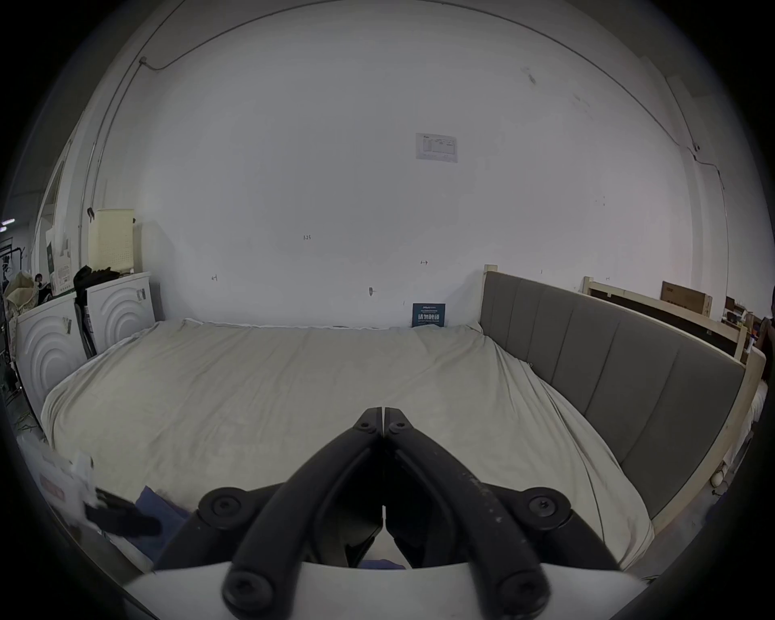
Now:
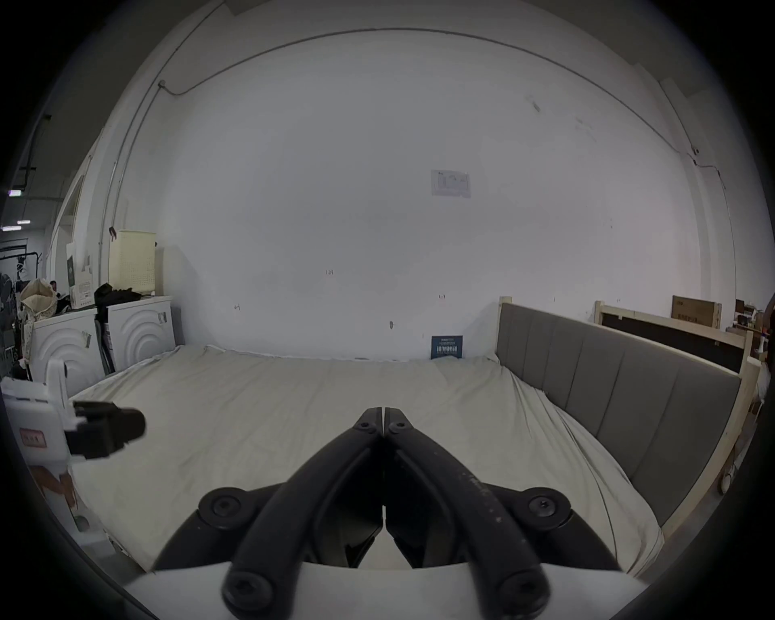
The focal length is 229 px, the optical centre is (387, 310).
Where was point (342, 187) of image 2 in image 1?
[321, 150]
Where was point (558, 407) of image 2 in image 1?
[544, 381]
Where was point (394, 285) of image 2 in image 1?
[374, 251]
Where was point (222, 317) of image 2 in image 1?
[200, 289]
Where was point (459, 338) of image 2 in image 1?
[442, 306]
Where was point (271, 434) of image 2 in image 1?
[241, 406]
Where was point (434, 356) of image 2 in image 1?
[415, 324]
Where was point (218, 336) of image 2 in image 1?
[197, 309]
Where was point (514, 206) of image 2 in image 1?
[502, 173]
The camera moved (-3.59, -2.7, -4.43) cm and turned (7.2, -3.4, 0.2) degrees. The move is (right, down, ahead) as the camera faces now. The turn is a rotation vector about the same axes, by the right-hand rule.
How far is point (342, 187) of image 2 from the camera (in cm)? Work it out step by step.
Same point in image 1: (321, 150)
Lens distortion: too large to triangulate
Depth ≈ 115.7 cm
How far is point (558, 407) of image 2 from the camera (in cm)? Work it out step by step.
Same point in image 1: (544, 381)
Lens distortion: too large to triangulate
Depth ≈ 54.8 cm
